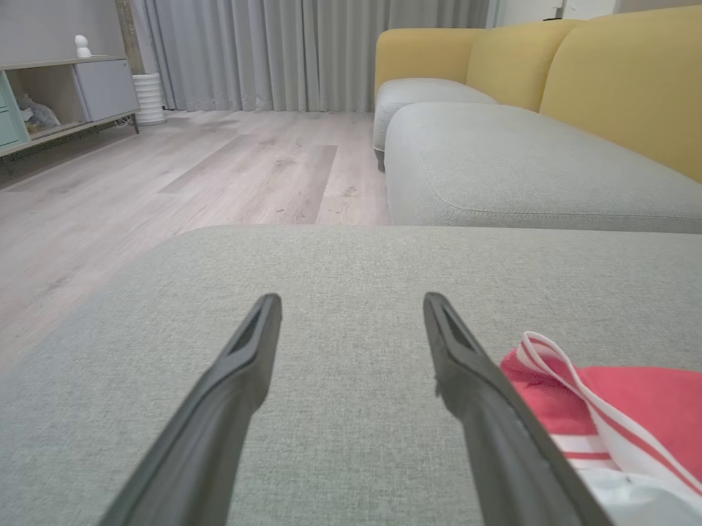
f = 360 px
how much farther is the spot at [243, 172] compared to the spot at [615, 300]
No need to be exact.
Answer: 1.6 m.
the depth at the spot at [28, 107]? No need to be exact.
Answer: 1.9 m.
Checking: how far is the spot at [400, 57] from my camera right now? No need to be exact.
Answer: 2.6 m.
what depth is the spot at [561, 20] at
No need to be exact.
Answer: 1.4 m.
